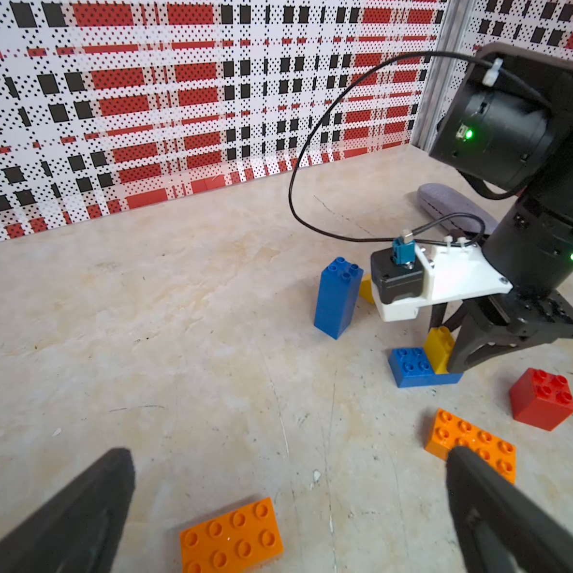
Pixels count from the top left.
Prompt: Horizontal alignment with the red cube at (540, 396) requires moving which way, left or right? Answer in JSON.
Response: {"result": "right"}

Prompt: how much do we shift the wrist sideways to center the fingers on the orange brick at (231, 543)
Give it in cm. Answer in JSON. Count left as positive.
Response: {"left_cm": 3.6}

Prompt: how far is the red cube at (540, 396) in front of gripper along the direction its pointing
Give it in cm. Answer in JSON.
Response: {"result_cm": 14.7}

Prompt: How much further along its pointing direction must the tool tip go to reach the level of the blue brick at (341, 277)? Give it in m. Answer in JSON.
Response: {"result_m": 0.222}

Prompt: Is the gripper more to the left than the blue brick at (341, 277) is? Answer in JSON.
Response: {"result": true}

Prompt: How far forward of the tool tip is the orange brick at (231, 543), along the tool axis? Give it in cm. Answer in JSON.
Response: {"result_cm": 5.5}

